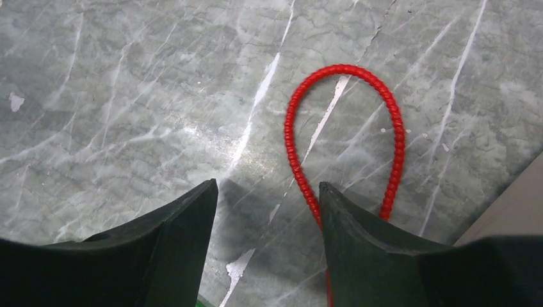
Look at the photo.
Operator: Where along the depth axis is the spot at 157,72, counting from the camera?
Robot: approximately 16.8 cm
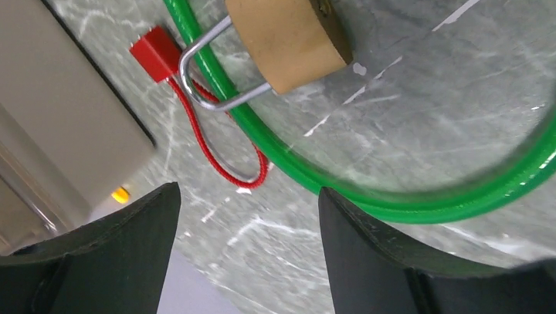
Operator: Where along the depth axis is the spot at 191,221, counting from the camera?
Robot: approximately 41.2 cm
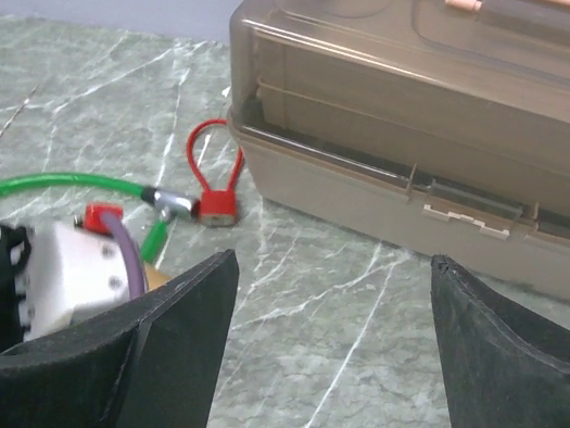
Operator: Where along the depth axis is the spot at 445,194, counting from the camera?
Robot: approximately 35.3 cm
